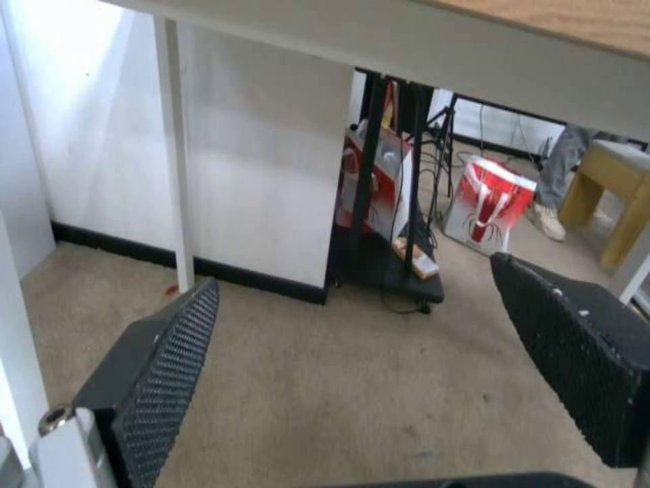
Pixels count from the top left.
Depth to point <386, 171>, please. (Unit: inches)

I'd say 42.1 in.

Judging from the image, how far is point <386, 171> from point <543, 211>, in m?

Somewhere around 1.339 m.

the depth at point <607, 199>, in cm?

I'd say 246.4 cm.

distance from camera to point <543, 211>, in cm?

189.4 cm, roughly.

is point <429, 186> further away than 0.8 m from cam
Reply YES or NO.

YES

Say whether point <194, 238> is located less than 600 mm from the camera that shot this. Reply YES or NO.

NO

